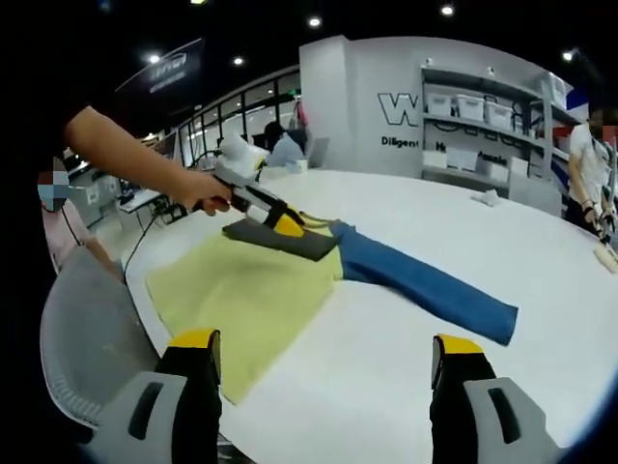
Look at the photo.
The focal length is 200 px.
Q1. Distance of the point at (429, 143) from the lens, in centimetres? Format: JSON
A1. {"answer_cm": 209.3}

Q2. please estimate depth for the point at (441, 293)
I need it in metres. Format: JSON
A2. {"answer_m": 0.266}

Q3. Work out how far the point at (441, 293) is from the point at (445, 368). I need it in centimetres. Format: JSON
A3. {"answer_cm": 24.2}

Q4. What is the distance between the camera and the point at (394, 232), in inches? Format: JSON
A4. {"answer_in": 18.0}

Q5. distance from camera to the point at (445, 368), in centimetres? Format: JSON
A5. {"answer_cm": 6.3}

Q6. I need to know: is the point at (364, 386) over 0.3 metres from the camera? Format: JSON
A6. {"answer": false}

